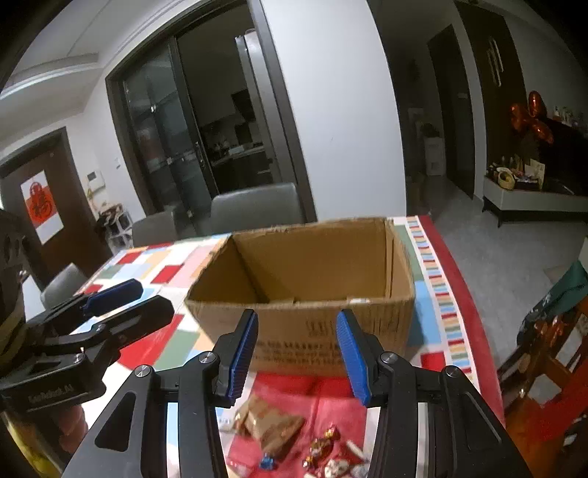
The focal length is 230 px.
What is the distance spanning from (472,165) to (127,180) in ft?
11.931

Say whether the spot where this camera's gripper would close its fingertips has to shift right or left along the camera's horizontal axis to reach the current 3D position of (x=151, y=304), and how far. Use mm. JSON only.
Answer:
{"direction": "left", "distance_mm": 83}

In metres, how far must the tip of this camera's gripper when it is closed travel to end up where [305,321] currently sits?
0.068

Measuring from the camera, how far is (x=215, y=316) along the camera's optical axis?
218mm

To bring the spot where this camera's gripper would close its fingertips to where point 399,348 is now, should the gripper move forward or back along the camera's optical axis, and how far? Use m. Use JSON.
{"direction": "forward", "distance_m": 0.069}

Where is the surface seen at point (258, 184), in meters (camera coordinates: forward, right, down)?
(3.465, -0.619, -1.103)

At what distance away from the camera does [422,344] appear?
0.874ft

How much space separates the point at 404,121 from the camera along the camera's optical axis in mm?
2806

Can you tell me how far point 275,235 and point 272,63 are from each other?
1.253 m

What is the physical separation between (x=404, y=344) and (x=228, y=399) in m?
0.192

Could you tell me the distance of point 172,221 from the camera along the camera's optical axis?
2.810ft

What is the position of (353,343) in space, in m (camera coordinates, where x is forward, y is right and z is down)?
(0.088, 0.024, 0.038)

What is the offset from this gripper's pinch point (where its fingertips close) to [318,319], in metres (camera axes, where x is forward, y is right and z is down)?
(0.058, 0.017, 0.020)

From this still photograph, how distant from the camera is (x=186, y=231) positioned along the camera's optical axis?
193.4 centimetres

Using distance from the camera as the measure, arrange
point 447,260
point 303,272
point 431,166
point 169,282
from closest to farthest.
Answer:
point 303,272, point 447,260, point 169,282, point 431,166

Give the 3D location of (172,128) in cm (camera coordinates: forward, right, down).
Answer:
(138.4, -97.6, -97.8)

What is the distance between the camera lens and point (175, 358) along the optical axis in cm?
33.9

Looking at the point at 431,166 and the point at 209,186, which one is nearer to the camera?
the point at 209,186

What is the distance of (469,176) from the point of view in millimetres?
2055

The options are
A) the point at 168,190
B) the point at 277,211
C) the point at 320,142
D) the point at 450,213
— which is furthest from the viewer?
the point at 450,213

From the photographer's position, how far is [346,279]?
345 mm

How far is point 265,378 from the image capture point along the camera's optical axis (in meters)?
0.285

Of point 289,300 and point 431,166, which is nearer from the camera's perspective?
point 289,300

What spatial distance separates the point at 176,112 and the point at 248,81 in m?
0.591

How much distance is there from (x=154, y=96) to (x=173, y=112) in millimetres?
282

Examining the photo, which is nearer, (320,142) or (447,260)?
(447,260)

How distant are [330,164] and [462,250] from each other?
1.214 m
